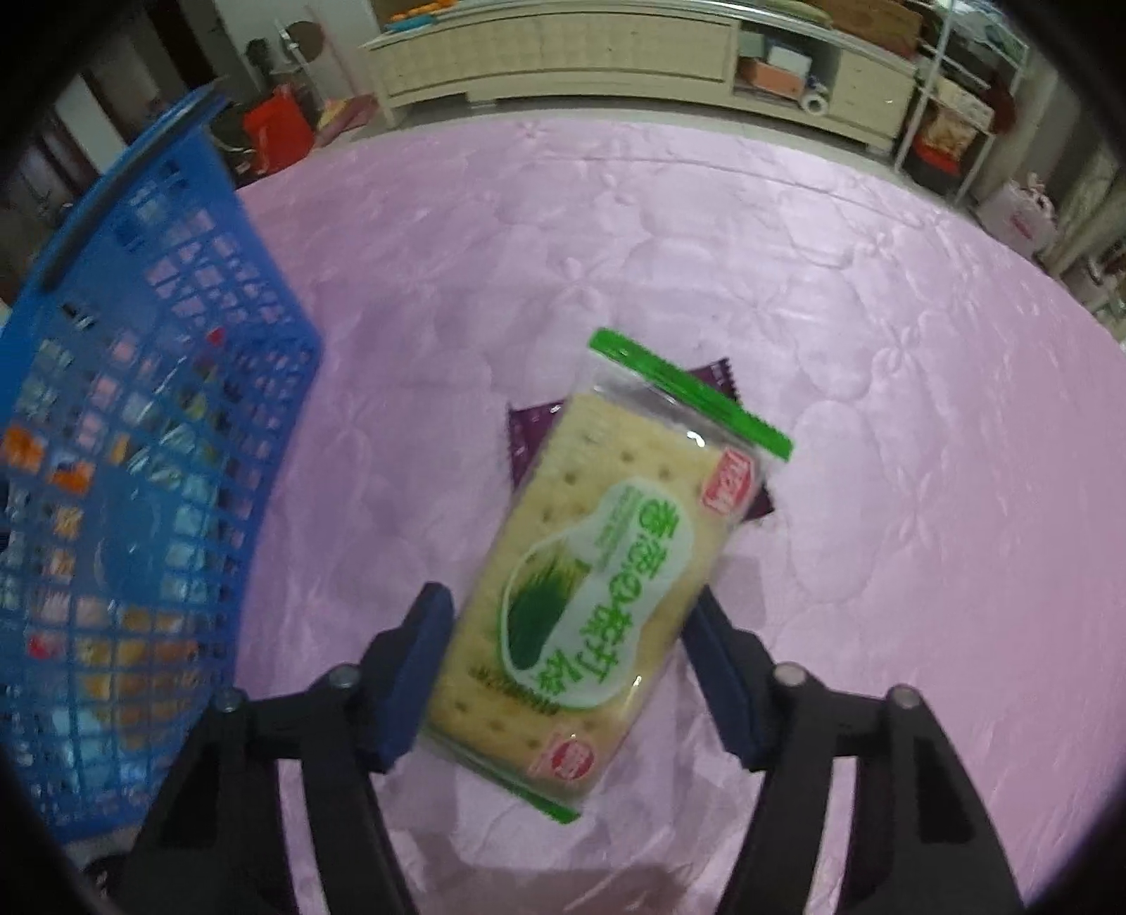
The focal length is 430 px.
What distance separates the cracker pack at (642,478) from the camera? Tell me briefly.
Answer:
Somewhere near 112 millimeters.
How much is the width of the cracker pack at (642,478)? Tell me briefly.
Answer:
Looks like 54 millimeters.
The purple packet and the pink bedspread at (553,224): which one is nearer to the camera? Tell me briefly.
Answer:
The purple packet, it seems.
